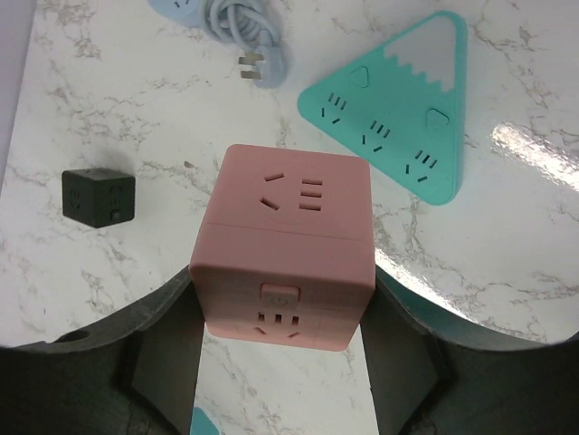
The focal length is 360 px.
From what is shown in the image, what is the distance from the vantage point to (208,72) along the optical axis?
0.372m

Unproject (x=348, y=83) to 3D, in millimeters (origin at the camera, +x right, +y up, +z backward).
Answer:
(48, 105, -276)

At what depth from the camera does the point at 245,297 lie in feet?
0.389

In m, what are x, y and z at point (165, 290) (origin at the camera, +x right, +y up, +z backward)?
(-0.038, -0.022, -0.109)

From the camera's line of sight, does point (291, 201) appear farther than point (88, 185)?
No

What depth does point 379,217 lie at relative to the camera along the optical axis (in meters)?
0.324

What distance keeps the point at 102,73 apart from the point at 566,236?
51.6 centimetres

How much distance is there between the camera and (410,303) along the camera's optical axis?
9.6 cm

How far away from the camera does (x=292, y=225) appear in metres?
0.118

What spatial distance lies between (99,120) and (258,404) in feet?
1.363

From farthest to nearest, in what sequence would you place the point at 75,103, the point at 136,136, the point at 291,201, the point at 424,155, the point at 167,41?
1. the point at 75,103
2. the point at 136,136
3. the point at 167,41
4. the point at 424,155
5. the point at 291,201

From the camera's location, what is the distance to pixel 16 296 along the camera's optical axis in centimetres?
64.5

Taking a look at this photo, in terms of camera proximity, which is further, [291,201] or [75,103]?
[75,103]

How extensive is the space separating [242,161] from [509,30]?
0.243m

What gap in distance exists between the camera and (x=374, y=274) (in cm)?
11.0

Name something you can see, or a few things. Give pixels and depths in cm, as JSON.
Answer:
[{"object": "pink socket cube", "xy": [288, 237], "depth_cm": 11.4}]

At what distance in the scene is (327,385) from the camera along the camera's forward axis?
1.262 ft

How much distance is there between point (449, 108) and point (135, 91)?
353 mm
